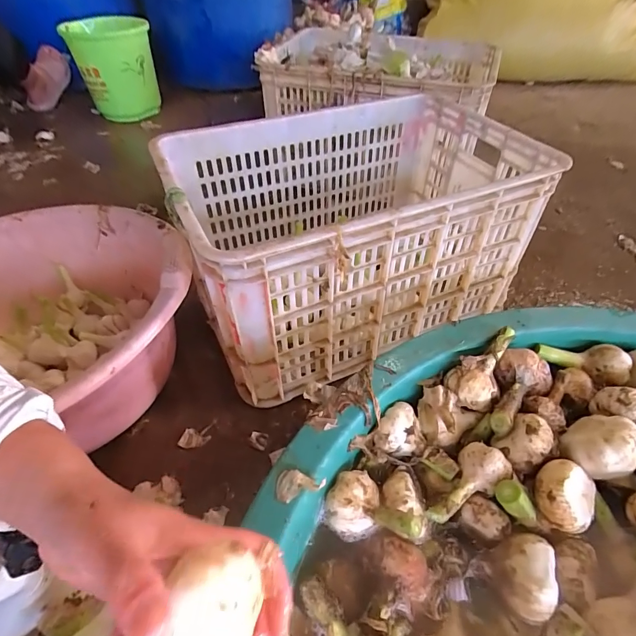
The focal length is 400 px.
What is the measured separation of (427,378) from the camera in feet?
1.357

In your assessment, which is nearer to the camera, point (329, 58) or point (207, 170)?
point (207, 170)

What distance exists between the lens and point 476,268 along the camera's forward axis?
63.4 cm

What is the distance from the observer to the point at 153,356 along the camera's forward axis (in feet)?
1.769

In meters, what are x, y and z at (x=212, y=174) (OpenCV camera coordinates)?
(-0.187, -0.255, 0.726)

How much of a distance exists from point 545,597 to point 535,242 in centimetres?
85.5

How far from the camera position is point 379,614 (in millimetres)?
275

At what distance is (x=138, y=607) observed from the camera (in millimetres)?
151

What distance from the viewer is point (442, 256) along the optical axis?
1.869 ft

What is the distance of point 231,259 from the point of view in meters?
0.411

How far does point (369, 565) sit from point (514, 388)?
216 millimetres

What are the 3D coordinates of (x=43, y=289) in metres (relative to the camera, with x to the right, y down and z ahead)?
(-0.489, -0.049, 0.725)

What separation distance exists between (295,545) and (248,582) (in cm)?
13.9

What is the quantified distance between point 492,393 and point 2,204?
1457 millimetres

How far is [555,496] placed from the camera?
11.79 inches

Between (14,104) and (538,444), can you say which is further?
(14,104)

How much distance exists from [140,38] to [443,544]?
1990 millimetres

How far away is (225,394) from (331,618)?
397mm

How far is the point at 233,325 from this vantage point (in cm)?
50.1

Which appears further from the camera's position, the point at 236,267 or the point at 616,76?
the point at 616,76

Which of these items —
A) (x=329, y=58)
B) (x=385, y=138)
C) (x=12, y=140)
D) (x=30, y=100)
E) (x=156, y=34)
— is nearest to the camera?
(x=385, y=138)

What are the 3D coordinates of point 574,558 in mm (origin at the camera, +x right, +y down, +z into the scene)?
(203, 190, 298)

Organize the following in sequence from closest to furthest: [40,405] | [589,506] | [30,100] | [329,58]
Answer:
[40,405]
[589,506]
[329,58]
[30,100]
